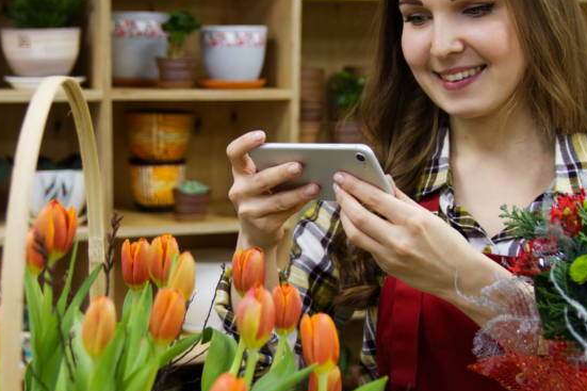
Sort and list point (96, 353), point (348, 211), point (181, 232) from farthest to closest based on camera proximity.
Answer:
1. point (181, 232)
2. point (348, 211)
3. point (96, 353)

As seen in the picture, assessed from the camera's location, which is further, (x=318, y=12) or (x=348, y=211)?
(x=318, y=12)

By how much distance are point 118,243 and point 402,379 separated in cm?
127

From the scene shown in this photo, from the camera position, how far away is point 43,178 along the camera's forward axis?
208 centimetres

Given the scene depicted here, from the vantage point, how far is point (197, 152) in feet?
8.32

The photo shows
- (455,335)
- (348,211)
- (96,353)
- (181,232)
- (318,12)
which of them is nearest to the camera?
(96,353)

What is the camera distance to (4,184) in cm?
230

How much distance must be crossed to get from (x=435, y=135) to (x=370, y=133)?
0.39ft

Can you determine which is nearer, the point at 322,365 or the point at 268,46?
the point at 322,365

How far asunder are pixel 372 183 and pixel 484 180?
15.2 inches

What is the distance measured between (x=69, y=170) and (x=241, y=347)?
60.4 inches

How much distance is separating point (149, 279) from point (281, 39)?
1.63 metres

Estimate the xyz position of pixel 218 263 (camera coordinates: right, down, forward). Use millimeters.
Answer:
(-201, 183, 2318)

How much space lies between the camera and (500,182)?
1365 millimetres

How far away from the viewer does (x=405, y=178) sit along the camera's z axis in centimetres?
142

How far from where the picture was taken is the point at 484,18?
4.07 feet

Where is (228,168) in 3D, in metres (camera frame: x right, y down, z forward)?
(-0.19, -0.08, 2.55)

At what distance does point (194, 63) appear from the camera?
86.6 inches

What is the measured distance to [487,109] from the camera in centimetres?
127

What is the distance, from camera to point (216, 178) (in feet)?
8.41

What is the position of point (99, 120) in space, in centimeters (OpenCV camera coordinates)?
(-47, -18, 208)

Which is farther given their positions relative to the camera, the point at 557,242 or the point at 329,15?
the point at 329,15

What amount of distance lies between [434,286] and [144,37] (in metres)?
1.38
